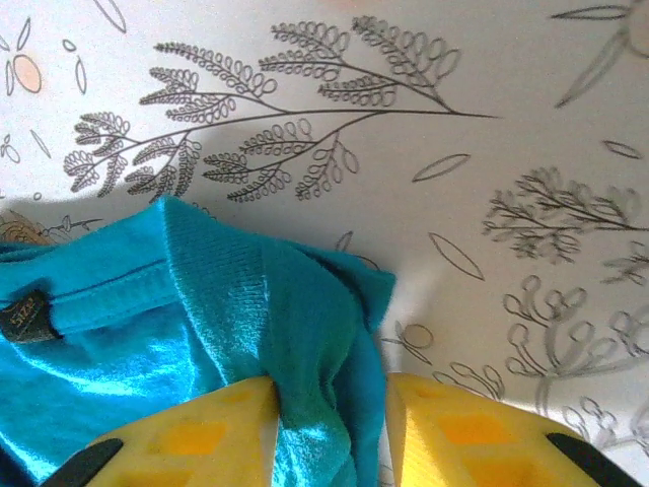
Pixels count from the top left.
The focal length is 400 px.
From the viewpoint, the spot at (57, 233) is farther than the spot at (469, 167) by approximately 2.1 inches.
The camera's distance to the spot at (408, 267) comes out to 3.4 inches.
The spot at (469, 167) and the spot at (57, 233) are 4.9 inches apart.
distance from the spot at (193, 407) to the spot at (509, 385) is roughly 2.7 inches
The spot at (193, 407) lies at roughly 2.9 inches from the camera.
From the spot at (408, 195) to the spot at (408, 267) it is 0.6 inches.
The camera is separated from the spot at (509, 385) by 3.5 inches.
